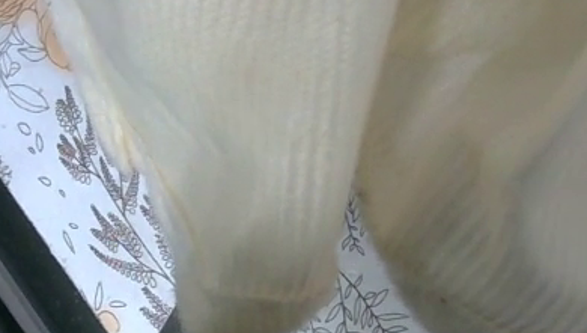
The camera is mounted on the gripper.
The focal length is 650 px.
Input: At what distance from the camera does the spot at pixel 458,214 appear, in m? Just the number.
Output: 0.174
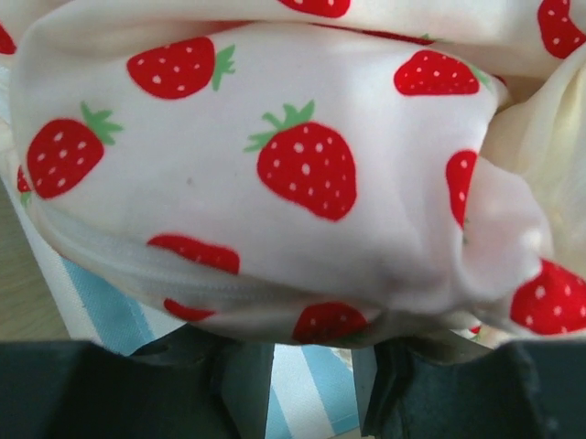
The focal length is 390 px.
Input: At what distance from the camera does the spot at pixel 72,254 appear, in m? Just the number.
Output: 0.079
